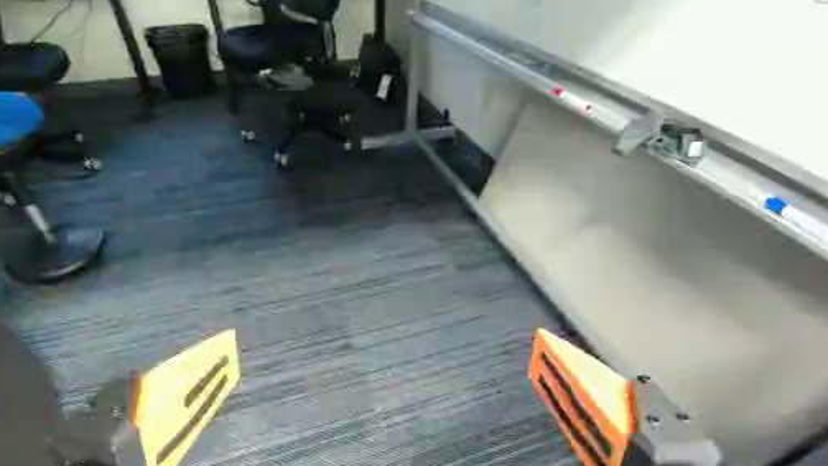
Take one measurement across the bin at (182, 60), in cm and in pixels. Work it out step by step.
Real size ≈ 31.3 cm
Opposite edges: (158, 64), (207, 58)
Apparent size = sqrt((207 - 158)^2 + (64 - 58)^2) = 49 px
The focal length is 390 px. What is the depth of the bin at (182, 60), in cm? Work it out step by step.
Depth = focal length * real size / apparent size = 390 * 31.3 / 49 = 249.1 cm
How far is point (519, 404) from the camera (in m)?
1.08
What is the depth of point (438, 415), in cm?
105.2
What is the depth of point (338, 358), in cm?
117.6
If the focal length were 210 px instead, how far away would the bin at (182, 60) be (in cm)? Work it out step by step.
Depth = focal length * real size / apparent size = 210 * 31.3 / 49 = 134.1 cm
